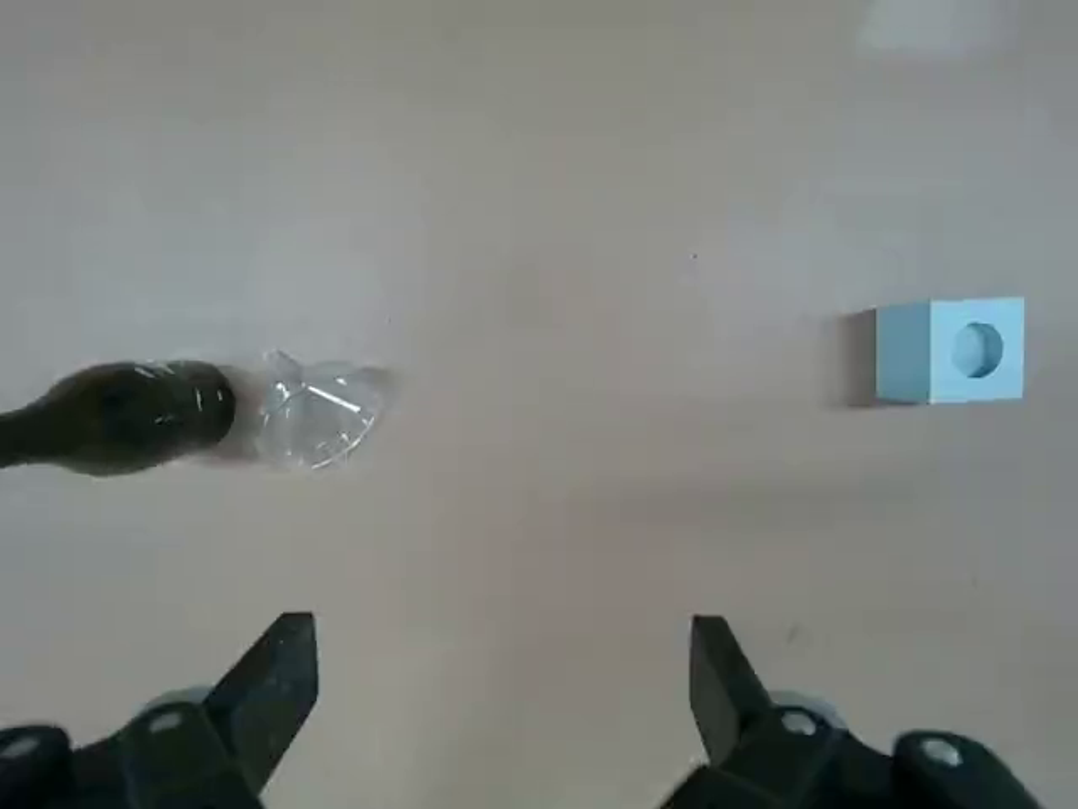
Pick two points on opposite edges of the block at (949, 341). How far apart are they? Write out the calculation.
Real span ≈ 8.9 cm
Edge pixels: (949, 300), (949, 401)
Apparent span = 401 - 300 = 101 px
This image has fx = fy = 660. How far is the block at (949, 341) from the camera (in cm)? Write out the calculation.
Depth = focal length × real span / apparent span = 660 × 8.9 / 101 = 58.2 cm
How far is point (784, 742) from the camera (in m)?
0.09
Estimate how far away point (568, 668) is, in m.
0.66
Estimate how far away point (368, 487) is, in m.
0.63
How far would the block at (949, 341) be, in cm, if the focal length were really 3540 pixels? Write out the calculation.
Depth = focal length × real span / apparent span = 3540 × 8.9 / 101 = 311.9 cm
